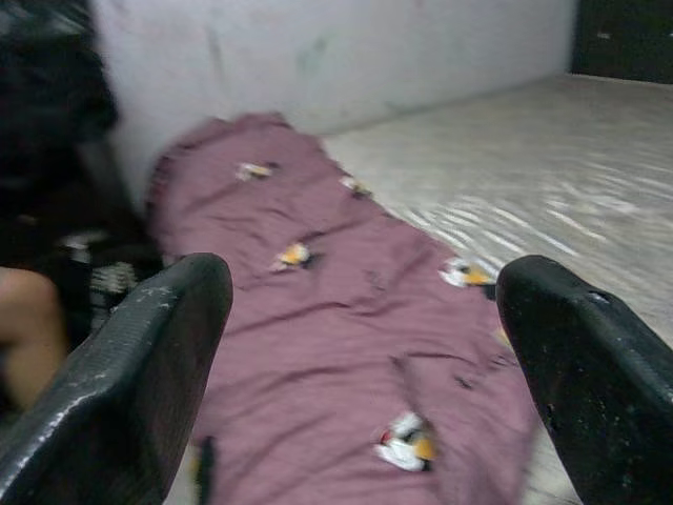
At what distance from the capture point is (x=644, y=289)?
24.36 inches

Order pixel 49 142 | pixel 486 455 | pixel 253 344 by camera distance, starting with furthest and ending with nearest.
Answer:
pixel 49 142 > pixel 253 344 > pixel 486 455

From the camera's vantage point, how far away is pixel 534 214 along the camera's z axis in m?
0.848

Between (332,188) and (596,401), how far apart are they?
96.4 cm

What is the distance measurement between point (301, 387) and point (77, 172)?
2.533 feet

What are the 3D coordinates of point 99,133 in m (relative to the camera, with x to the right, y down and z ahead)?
(-0.538, -0.266, 0.957)

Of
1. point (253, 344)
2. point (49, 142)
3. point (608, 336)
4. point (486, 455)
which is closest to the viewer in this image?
point (608, 336)

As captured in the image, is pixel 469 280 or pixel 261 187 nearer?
pixel 469 280

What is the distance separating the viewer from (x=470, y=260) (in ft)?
2.421

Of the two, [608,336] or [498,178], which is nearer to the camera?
[608,336]

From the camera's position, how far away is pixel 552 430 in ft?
0.266

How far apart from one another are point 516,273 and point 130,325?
7.5cm

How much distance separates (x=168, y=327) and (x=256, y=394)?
52.3cm

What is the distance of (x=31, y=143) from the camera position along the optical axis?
885 millimetres

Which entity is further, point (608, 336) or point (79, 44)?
point (79, 44)

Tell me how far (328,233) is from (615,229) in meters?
0.524

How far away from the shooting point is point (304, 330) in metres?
0.633

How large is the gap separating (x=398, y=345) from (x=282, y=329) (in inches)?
6.99

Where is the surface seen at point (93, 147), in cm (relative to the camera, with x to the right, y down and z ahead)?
(-57.8, -24.4, 100.2)

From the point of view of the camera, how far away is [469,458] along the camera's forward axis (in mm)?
392

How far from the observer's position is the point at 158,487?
0.067 metres

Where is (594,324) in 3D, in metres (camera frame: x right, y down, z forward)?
(0.040, 0.011, 0.066)

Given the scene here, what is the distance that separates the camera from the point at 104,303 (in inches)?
40.73
